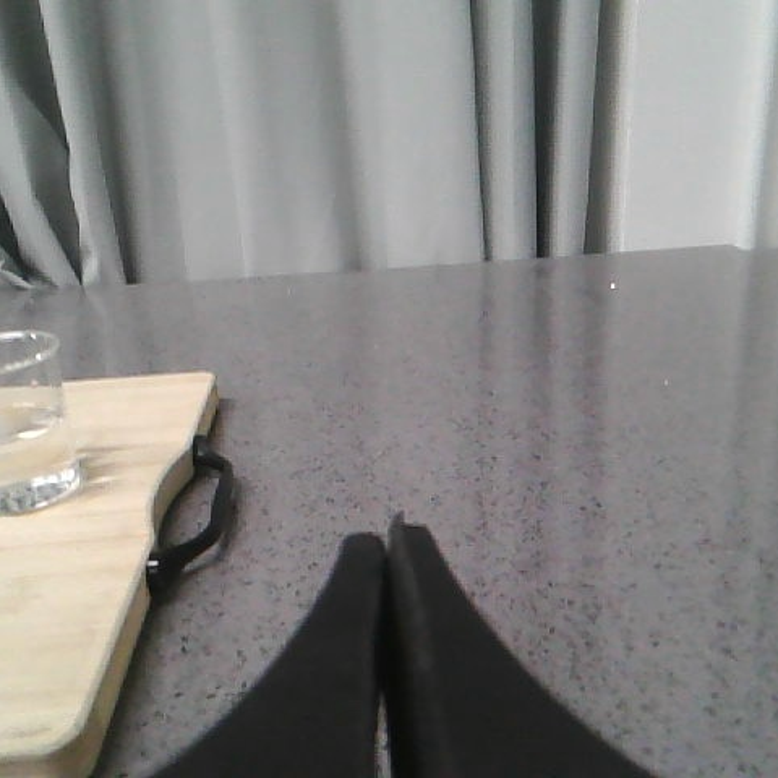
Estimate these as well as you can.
The distance separating the black loop handle at pixel (195, 512) from the fingertips is 0.245 m.
